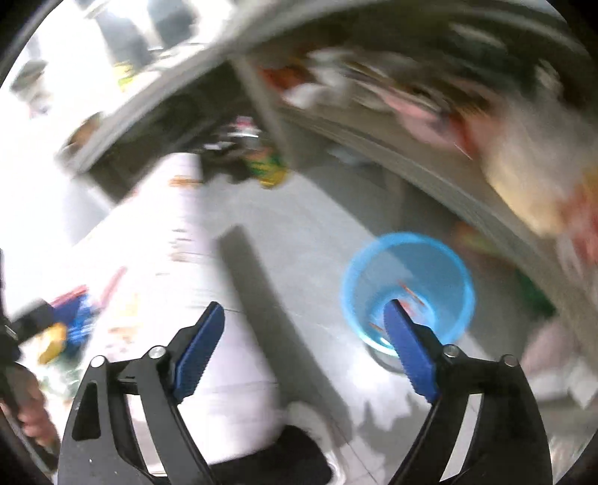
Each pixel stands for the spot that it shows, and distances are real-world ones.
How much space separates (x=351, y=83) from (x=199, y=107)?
97.8 centimetres

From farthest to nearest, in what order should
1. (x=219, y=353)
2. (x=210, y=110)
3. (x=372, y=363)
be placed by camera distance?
(x=210, y=110) → (x=372, y=363) → (x=219, y=353)

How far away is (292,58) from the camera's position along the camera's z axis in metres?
0.716

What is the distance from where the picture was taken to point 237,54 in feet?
2.177

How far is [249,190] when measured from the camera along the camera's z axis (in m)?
1.162

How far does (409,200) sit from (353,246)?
24.7 centimetres

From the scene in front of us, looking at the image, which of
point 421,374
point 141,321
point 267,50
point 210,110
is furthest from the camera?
point 210,110

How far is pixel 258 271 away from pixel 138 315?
610 millimetres

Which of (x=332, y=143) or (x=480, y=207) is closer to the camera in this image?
(x=480, y=207)

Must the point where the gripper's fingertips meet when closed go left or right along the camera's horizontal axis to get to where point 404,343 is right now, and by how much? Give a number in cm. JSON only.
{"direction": "right", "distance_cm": 4.2}

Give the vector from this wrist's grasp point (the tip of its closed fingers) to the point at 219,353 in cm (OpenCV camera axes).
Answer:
(-7.0, 5.2, 3.4)

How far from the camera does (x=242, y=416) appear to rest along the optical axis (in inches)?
4.84

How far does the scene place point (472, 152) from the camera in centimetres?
31.6

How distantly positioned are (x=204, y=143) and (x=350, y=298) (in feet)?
4.318

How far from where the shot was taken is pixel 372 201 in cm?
83.1

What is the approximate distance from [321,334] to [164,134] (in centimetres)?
139.6

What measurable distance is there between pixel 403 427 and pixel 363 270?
1.351 feet

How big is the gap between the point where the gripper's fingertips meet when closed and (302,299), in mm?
579

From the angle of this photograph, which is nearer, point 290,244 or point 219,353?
point 219,353

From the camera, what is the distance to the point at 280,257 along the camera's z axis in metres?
0.821

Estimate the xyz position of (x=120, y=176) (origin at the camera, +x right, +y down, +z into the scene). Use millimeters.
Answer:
(-1206, -448, 1090)

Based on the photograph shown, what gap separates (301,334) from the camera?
2.041ft

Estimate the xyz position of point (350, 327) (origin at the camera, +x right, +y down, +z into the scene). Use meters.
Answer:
(0.126, 0.227, 0.591)

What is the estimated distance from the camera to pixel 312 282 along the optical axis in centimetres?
71.6

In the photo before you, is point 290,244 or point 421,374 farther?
point 290,244

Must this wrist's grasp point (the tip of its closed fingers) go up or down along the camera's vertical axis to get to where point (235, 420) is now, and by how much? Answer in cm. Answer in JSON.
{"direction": "down", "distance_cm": 8.6}

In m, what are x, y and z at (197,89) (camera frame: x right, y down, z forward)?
(-0.614, -0.893, 0.990)
